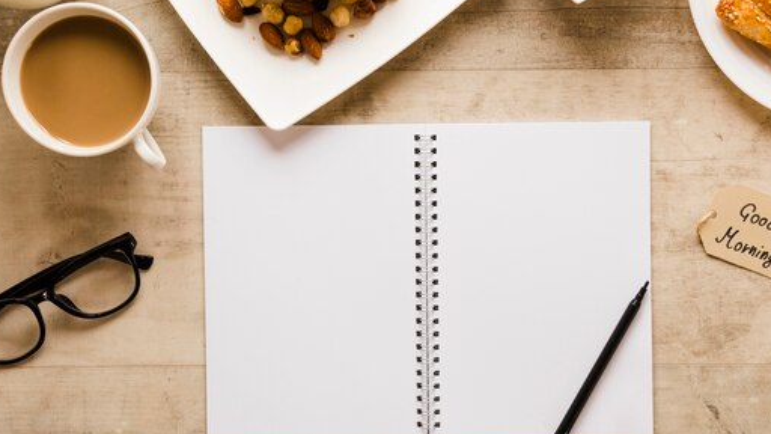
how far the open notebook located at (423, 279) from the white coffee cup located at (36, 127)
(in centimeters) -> 26.8cm
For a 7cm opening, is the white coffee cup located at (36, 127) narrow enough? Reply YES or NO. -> NO
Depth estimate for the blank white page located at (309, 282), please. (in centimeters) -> 85.0cm
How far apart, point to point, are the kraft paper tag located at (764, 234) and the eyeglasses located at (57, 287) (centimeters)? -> 47.5cm
